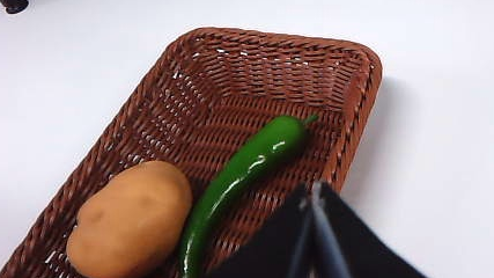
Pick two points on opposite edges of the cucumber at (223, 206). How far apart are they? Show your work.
Physical size ≈ 13.2 cm
Edges: (180, 262), (292, 117)
Size in the image = √((292 − 180)² + (262 − 117)²) = 183 px
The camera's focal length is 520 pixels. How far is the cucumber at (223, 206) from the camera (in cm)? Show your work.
Distance = focal length × physical size ÷ size in the image = 520 × 13.2 ÷ 183 = 37.5 cm
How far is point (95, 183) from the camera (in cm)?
39.2
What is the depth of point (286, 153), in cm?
39.9
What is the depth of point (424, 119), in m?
0.447
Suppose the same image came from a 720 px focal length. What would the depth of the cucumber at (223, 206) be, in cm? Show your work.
Distance = focal length × physical size ÷ size in the image = 720 × 13.2 ÷ 183 = 51.9 cm
